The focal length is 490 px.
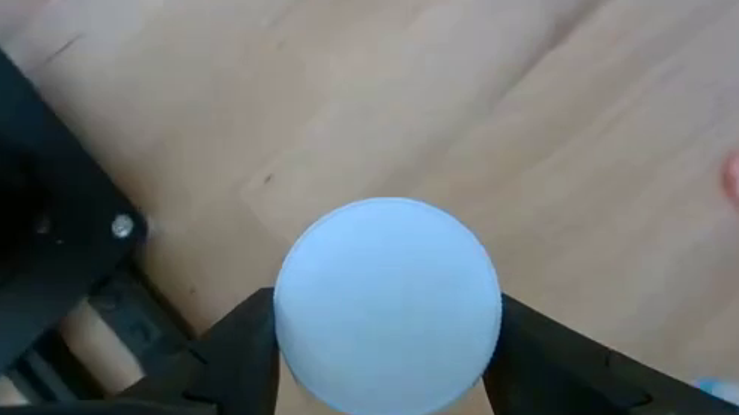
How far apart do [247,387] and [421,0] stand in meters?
0.210

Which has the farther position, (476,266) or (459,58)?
(459,58)

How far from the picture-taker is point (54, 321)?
7.97 inches

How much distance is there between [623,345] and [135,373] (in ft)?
0.692

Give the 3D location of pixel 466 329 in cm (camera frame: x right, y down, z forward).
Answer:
(1.8, 2.3, 9.2)

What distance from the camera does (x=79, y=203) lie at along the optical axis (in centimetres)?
20.8

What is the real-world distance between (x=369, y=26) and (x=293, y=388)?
169 mm

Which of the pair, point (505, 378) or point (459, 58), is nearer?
point (505, 378)

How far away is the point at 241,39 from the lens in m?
0.238

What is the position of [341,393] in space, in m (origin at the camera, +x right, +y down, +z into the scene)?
(-0.005, 0.035, 0.089)

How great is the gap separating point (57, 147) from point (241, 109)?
3.36 inches

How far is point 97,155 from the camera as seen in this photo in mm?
234

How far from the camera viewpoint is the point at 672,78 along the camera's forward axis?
0.608 feet

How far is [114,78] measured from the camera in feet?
0.778

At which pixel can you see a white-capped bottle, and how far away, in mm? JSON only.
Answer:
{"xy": [388, 309], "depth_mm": 93}

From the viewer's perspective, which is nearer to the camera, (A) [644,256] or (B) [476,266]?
(B) [476,266]

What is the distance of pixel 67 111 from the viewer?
0.774ft

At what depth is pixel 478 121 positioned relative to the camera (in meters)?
0.187
